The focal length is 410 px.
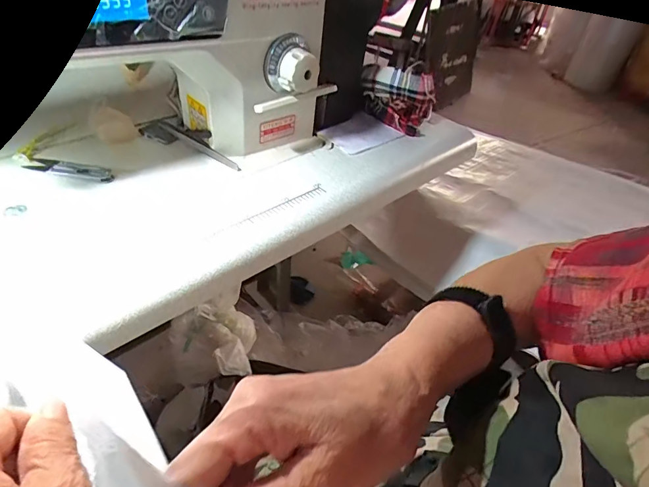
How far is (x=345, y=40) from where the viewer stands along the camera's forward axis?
527 millimetres

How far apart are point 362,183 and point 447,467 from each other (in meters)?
0.327

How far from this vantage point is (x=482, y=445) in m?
0.221

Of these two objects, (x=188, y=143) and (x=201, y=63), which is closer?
(x=201, y=63)

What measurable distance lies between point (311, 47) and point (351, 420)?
418mm

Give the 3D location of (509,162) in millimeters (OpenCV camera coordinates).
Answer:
(383, -167, 845)

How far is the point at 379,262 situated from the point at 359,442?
54.8 cm

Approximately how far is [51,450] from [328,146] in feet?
1.421

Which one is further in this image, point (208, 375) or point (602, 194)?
point (602, 194)

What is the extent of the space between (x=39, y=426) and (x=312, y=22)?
43.9 cm

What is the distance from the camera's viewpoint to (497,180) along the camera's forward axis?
79.7 cm

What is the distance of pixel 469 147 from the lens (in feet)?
1.913

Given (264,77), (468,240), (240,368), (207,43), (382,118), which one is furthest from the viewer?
(468,240)

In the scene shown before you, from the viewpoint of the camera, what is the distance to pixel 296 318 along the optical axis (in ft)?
3.373

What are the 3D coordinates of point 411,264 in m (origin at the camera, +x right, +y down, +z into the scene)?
(0.144, 0.034, 0.681)

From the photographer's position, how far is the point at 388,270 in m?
0.710

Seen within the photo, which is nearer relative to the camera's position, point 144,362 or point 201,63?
point 201,63

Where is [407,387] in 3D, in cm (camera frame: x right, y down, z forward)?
(4.1, 7.1, 20.2)

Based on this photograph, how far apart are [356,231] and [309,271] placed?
0.575 meters

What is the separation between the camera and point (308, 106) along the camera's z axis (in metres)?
0.503

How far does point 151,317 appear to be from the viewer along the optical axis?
347mm

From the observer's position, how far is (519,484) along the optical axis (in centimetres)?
18.5

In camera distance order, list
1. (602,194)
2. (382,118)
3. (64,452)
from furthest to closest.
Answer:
(602,194) → (382,118) → (64,452)
